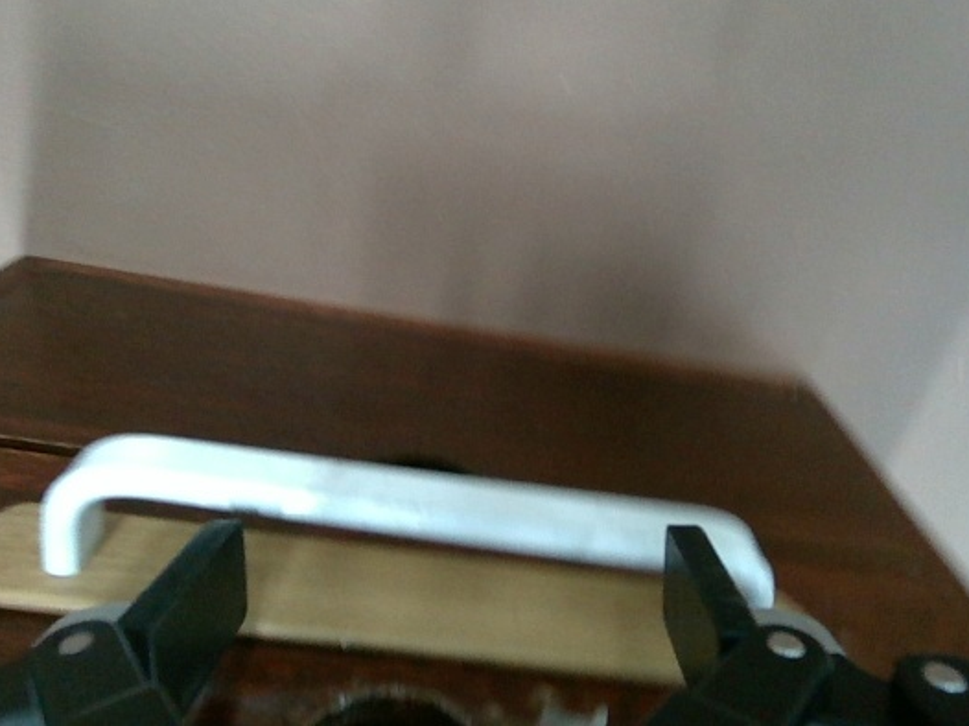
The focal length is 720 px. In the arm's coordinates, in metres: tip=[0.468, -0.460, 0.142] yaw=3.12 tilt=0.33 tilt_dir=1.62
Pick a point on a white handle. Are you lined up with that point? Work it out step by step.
White handle: pixel (476, 513)
Where the gripper would land: (465, 287)
Offset right in the image: about 0.006 m
Offset up in the image: about 0.018 m (measured parallel to the ground, though from here the point appears below the landing spot)
Image right, in the arm's axes = (cos(yaw), sin(yaw)) = (cos(3.12), sin(3.12)) = (-1.000, 0.022)
Image up, in the arm's axes = (-sin(yaw), cos(yaw)) = (-0.022, -1.000)
Move = offset right * image right + offset up * image up = 0.006 * (-1.000, 0.022) + 0.018 * (-0.022, -1.000) = (-0.006, -0.018) m
Goal = tip + move = (0.468, -0.460) + (-0.006, -0.018) = (0.462, -0.478) m
Length of the move = sqrt((-0.006)^2 + (-0.018)^2) = 0.019 m
Lined up (within 0.02 m)? 0.019 < 0.02, so yes
